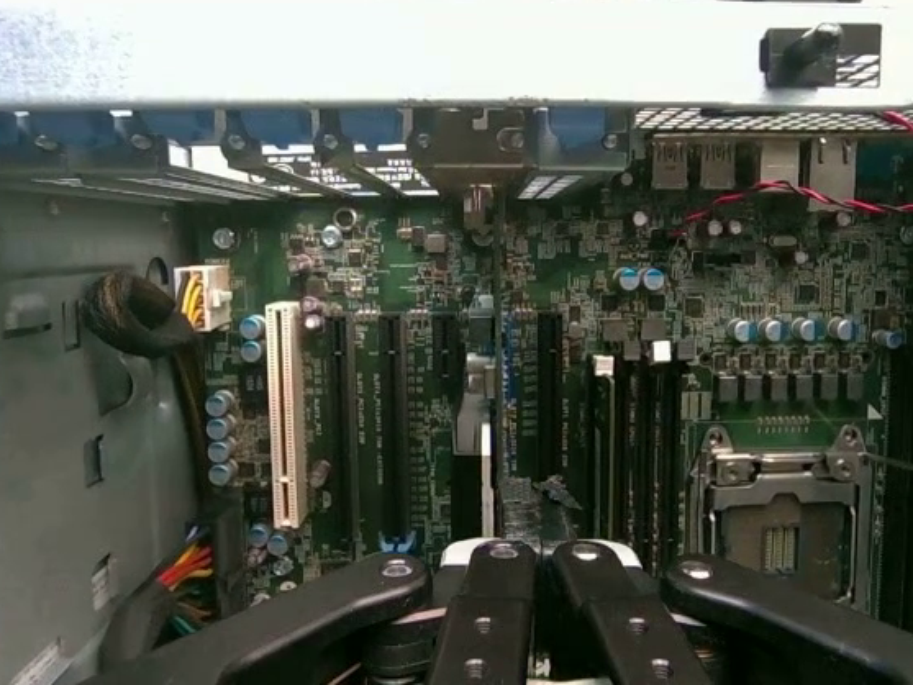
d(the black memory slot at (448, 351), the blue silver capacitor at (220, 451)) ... 96 mm
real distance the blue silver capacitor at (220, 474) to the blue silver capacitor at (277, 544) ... 36 mm
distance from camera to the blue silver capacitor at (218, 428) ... 247 mm
